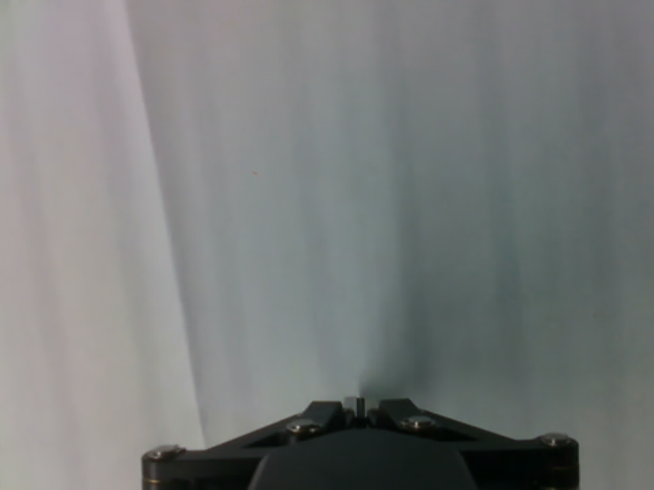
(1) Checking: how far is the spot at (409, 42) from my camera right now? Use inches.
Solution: 9.9 in
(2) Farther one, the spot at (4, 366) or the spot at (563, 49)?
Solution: the spot at (4, 366)
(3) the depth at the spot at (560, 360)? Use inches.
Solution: 10.2 in
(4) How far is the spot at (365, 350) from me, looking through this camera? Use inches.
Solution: 10.5 in
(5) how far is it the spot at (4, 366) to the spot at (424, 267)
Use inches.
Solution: 7.5 in
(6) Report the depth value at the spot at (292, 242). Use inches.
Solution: 10.4 in
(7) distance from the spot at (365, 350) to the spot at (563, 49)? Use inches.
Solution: 5.9 in
